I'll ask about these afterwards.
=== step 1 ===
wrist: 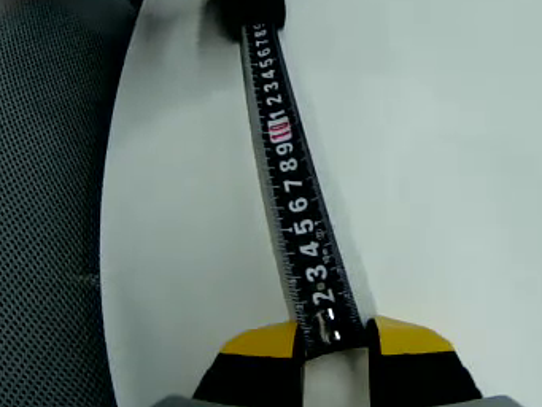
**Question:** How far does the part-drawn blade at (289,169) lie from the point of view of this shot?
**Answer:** 0.149m

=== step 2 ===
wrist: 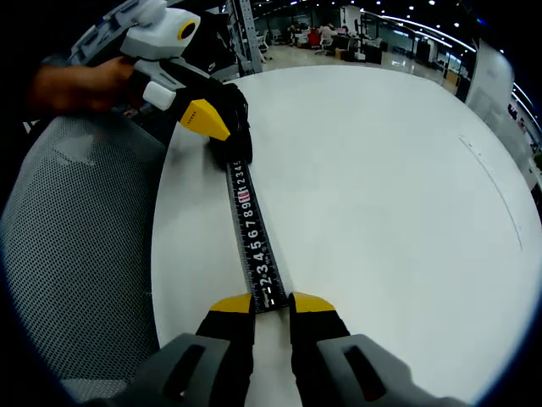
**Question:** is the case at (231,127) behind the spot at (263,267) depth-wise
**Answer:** Yes

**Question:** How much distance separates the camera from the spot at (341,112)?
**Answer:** 0.247m

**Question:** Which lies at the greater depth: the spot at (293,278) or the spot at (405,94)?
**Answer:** The spot at (405,94)

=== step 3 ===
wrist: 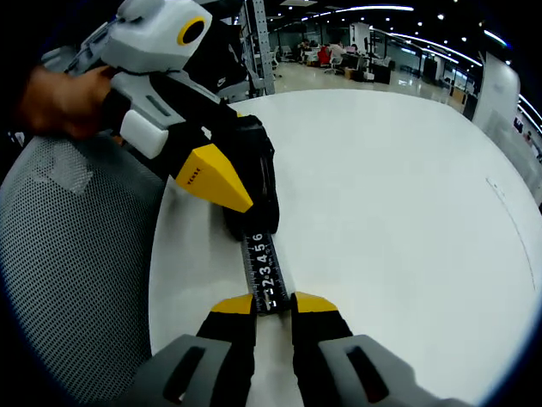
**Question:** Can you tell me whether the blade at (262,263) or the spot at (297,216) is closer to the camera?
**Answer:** The blade at (262,263)

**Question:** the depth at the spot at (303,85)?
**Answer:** 2.937m

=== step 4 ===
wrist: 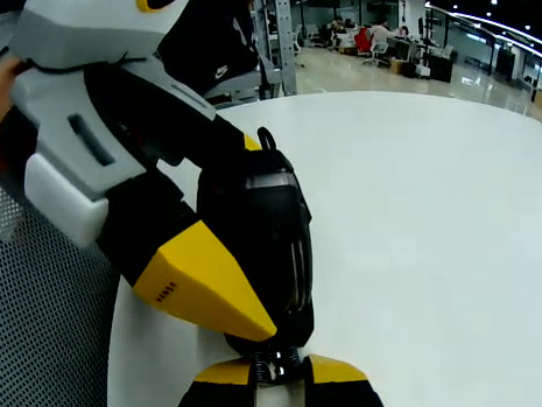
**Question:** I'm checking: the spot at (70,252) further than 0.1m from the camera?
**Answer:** Yes

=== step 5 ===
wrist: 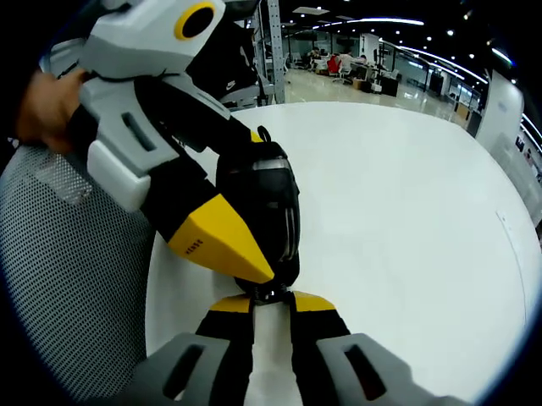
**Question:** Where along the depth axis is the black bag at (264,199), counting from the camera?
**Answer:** 0.088m

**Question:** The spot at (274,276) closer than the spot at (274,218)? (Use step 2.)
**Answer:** Yes

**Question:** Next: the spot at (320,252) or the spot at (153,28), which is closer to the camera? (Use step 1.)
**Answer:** The spot at (320,252)

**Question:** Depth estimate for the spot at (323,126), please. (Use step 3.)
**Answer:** 0.281m

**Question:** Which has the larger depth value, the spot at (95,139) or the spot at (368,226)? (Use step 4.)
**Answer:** The spot at (368,226)

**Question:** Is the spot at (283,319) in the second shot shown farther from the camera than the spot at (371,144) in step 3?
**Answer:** No

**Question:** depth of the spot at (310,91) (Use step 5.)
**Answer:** 2.973m

